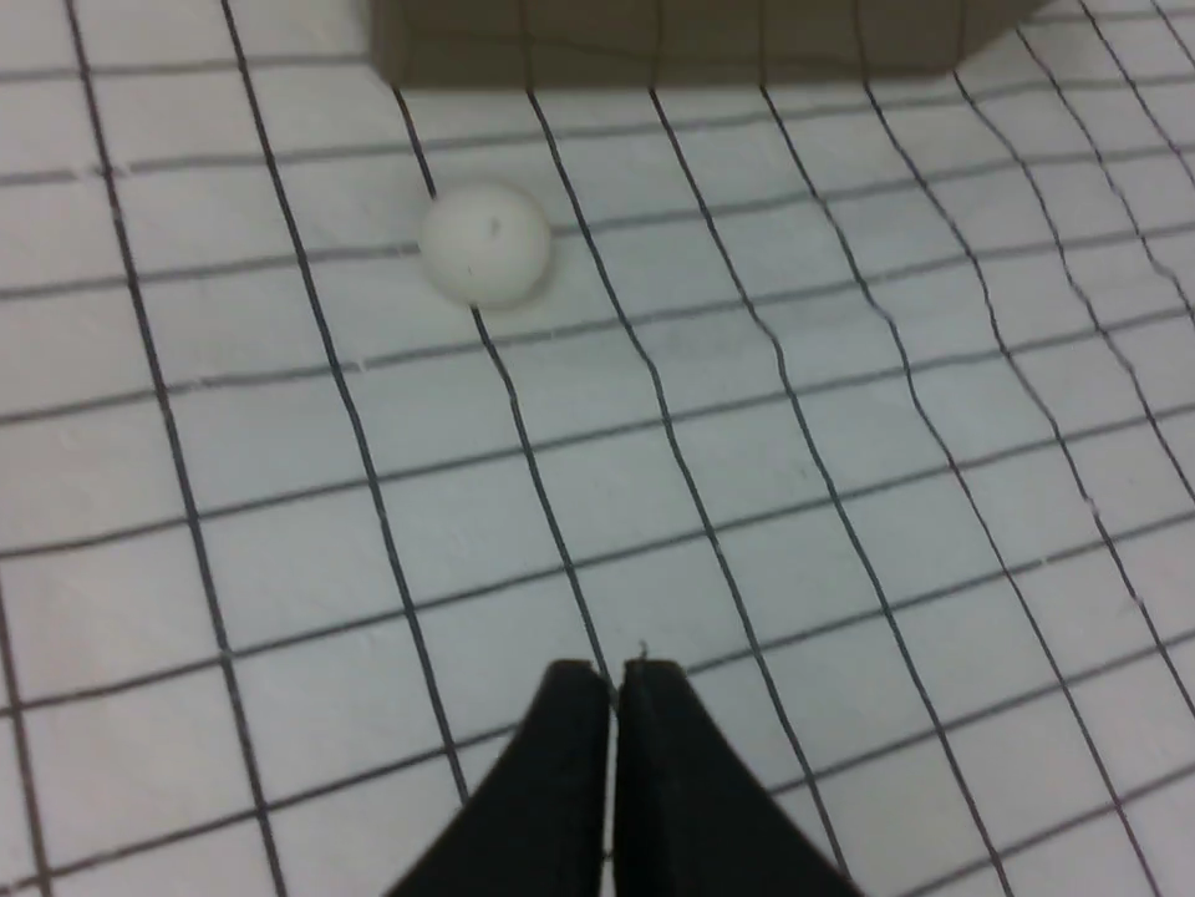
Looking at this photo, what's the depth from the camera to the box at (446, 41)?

361 mm.

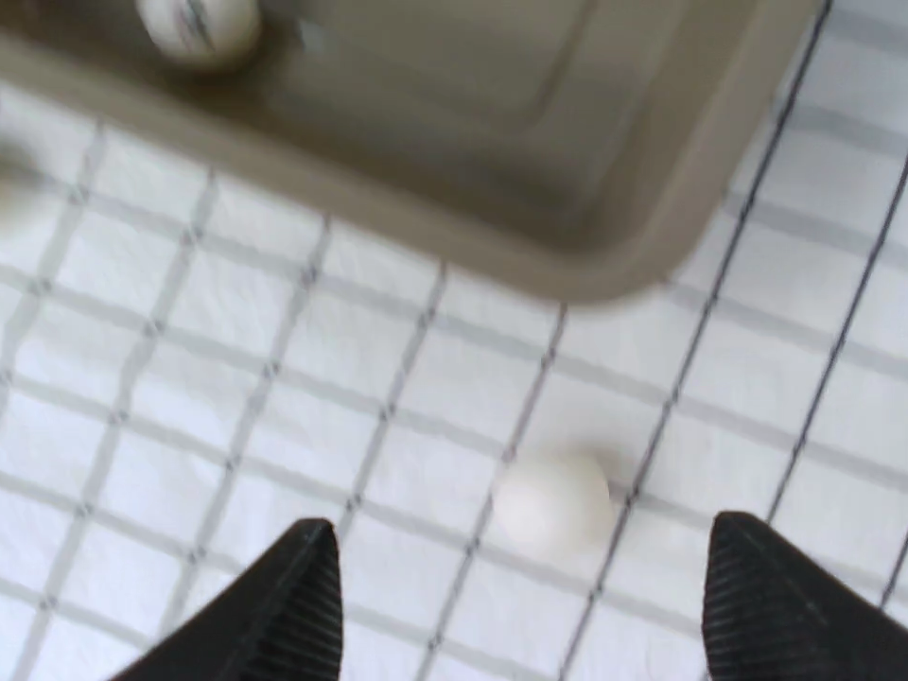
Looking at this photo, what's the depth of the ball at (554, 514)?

315 mm.

